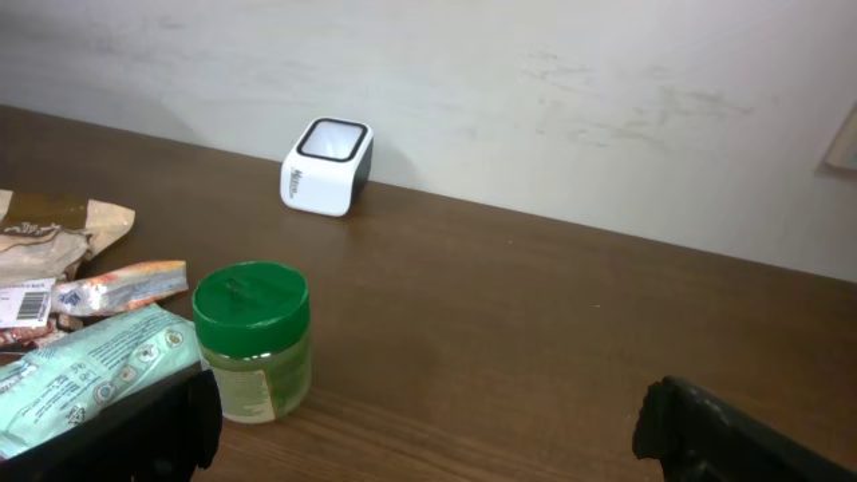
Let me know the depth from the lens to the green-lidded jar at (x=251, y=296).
0.258 m
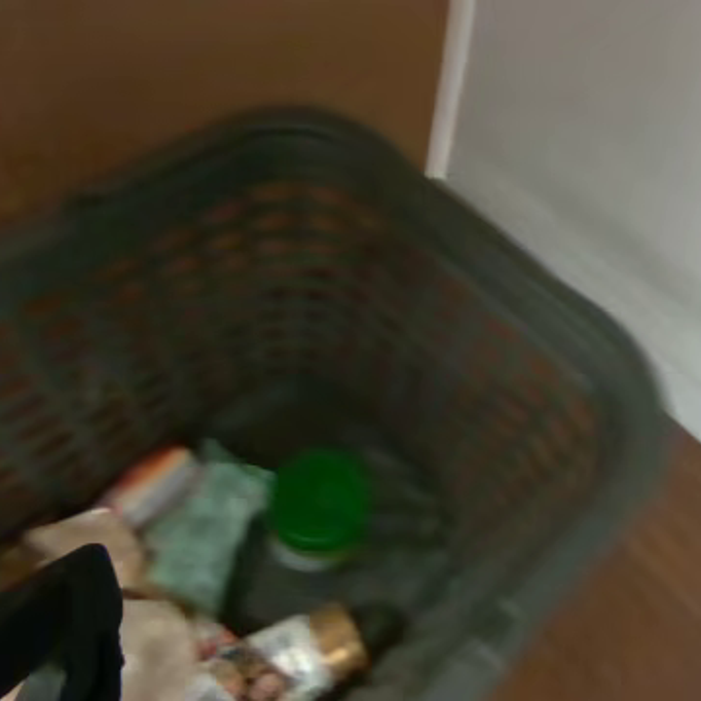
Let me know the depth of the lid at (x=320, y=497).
0.451 m
